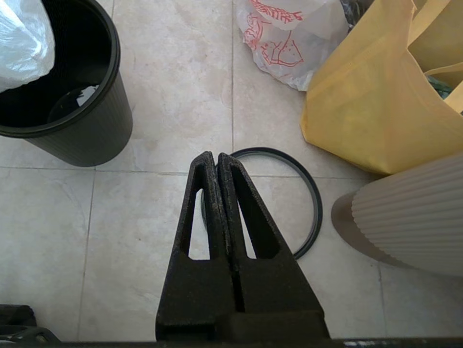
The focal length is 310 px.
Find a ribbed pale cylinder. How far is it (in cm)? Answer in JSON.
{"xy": [425, 211], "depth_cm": 39.8}
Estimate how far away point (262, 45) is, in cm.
65.8
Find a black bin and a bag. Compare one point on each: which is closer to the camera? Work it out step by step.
Black bin: pixel (35, 112), depth ≈ 64.4 cm
Bag: pixel (378, 119), depth ≈ 51.2 cm
Depths: 51.2 < 64.4
Closer: bag
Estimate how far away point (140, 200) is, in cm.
66.3
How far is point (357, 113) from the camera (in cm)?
54.7
